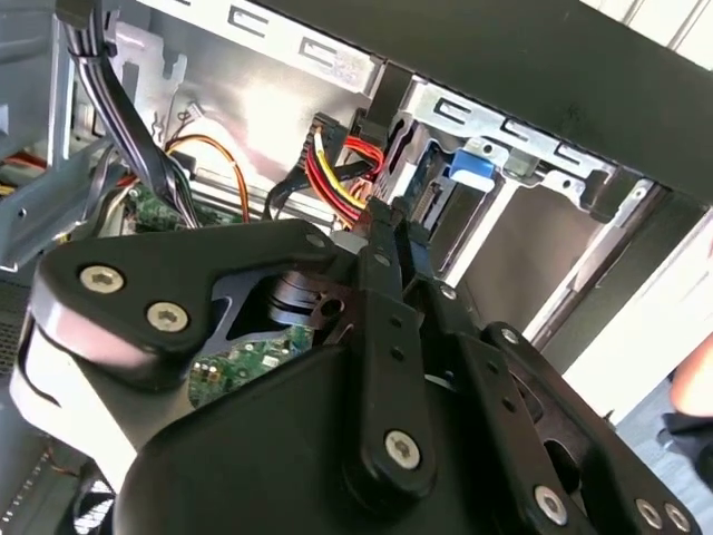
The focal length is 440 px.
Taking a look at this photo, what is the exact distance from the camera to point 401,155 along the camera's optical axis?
196mm

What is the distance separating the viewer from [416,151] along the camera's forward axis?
182mm

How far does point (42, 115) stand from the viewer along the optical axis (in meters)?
0.266

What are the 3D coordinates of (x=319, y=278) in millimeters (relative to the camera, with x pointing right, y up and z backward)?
(-9, -3, -109)

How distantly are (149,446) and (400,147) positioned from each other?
18.1 centimetres

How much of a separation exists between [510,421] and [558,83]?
0.109 metres

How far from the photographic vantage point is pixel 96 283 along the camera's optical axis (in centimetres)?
7.1

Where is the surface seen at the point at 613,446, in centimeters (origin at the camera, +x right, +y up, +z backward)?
(5.4, -3.8, -9.1)

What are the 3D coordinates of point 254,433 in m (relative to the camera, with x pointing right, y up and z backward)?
(-0.015, -0.025, -0.065)

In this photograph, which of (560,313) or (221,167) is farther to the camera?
(221,167)

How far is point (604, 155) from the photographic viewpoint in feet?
0.490

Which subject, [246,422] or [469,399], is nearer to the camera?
[246,422]

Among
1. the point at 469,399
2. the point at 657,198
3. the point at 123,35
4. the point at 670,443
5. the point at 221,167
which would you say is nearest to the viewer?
the point at 469,399

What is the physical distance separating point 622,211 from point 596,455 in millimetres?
111

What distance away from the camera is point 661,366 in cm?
44.5

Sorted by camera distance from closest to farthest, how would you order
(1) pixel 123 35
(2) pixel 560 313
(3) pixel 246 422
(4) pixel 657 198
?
(3) pixel 246 422 → (4) pixel 657 198 → (2) pixel 560 313 → (1) pixel 123 35

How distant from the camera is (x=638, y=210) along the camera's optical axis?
0.165 metres

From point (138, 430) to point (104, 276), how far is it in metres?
0.026

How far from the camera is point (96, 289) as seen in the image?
70 mm

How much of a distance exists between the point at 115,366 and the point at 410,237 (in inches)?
3.92

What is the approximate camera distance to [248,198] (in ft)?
1.095
